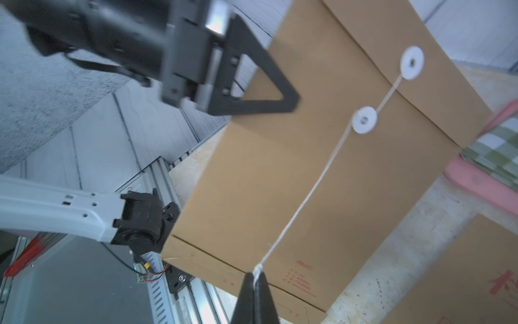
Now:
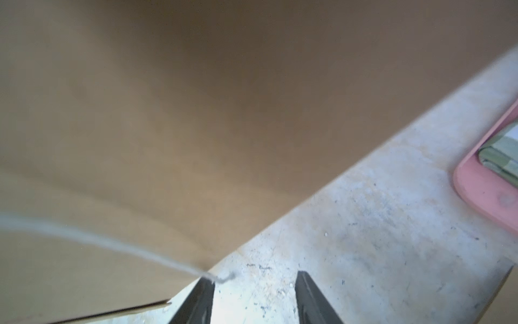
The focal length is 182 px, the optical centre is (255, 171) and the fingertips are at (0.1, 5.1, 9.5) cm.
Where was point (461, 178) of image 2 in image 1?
[449, 168]
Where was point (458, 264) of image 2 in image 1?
[445, 216]
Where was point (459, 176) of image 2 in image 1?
[447, 168]
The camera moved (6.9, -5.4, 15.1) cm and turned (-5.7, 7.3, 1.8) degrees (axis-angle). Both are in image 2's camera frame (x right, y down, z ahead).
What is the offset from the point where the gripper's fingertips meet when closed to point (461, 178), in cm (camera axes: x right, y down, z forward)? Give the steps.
Same point in image 1: (449, 168)
Lens distortion: small
Without the rotation = (449, 168) rotated by (5.7, -7.3, -1.8) degrees = (406, 146)
Disparity in x = 406 - 461 = -55 px
Pixels from centre = 406 - 255 = 151 px
Depth = (focal length * move right - pixels from centre * move ahead) / disparity = (182 * 6.9 - 151 * 15.1) / (-55) = (1255.8 - 2280.1) / (-55) = -1024.3 / (-55) = 18.6 cm
Right of the camera = (x - centre x) * depth / focal length = (461 - 255) * 18.6 / 182 = 21.1 cm
Down from the camera = (y - centre y) * depth / focal length = (178 - 171) * 18.6 / 182 = 0.7 cm
Offset = (right, down, depth) - fingertips = (21.1, 0.7, 18.6) - (0.1, 5.1, 9.5) = (21.0, -4.4, 9.1) cm
Between the fingers? no
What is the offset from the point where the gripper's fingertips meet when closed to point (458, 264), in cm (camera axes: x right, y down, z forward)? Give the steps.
Same point in image 1: (445, 216)
Lens distortion: small
Without the rotation = (445, 216) rotated by (5.7, -7.3, -1.8) degrees = (400, 188)
Disparity in y = 188 - 264 = -76 px
Pixels from centre = 188 - 171 = 17 px
Depth = (focal length * move down - pixels from centre * move ahead) / disparity = (182 * (-5.4) - 17 * 15.1) / (-76) = (-982.8 - 256.7) / (-76) = -1239.5 / (-76) = 16.3 cm
Right of the camera ≈ 18.3 cm
Down from the camera ≈ 7.8 cm
Offset = (right, down, depth) - fingertips = (18.3, 7.8, 16.3) - (0.1, 5.1, 9.5) = (18.2, 2.7, 6.8) cm
Between the fingers? no
